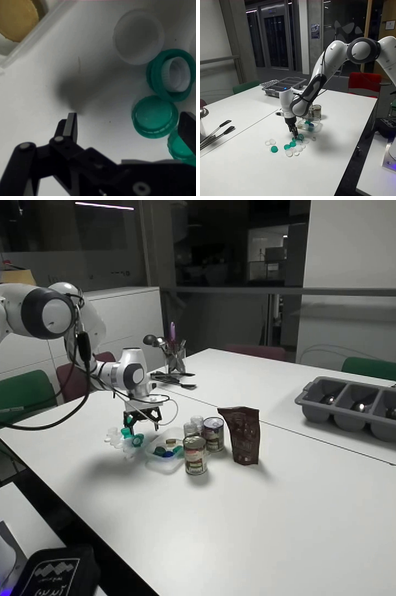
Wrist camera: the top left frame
Query: I'm checking: the spot at [184, 84] further than 8 cm from the camera? Reply YES or NO.
Result: YES
Query: Estimate depth: the spot at [179, 102]. I need it in centimeters. Number only.
Result: 16.8
Query: The spot at [11, 127] is how far from the spot at [44, 32]? I need it in centimeters. Number only.
Result: 9.4
Query: Tell me: the spot at [44, 32] or the spot at [100, 120], which is nearer the camera?
Result: spot at [44, 32]
Query: Need depth of the spot at [157, 117] from the camera. I need it in centimeters. Number only.
Result: 17.3
Query: If I'm looking through this camera, how far away is the spot at [11, 127]? I need it in centimeters. Number only.
Result: 17.6
Query: Give me the depth of the spot at [24, 123]. I need it in centimeters. Number only.
Result: 17.5
